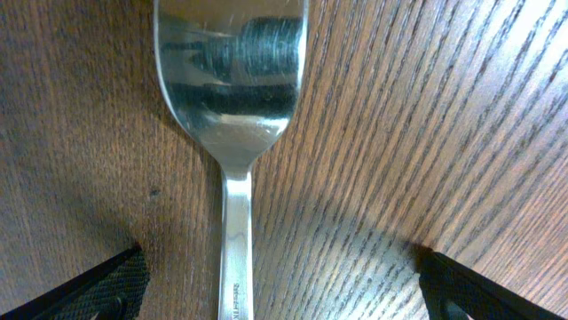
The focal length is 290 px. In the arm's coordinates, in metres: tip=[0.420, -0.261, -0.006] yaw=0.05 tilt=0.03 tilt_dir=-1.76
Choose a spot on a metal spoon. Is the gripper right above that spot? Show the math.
Metal spoon: pixel (229, 43)
Going straight down, the gripper lands at: (280, 263)
Gap right in the image ≈ -0.010 m
Gap up in the image ≈ 0.069 m
Image right, in the arm's axes = (cos(yaw), sin(yaw)) = (cos(0.05), sin(0.05)) = (0.999, 0.050)
Image up, in the arm's axes = (-sin(yaw), cos(yaw)) = (-0.050, 0.999)
Move = gap right × image right + gap up × image up = -0.010 × (0.999, 0.050) + 0.069 × (-0.050, 0.999) = (-0.013, 0.068) m
New position = tip + move = (0.420, -0.261) + (-0.013, 0.068) = (0.407, -0.193) m
Distance to move = √((-0.013)² + 0.068²) = 0.069 m
Lined up (within 0.02 m)? 0.069 ≥ 0.02, so no
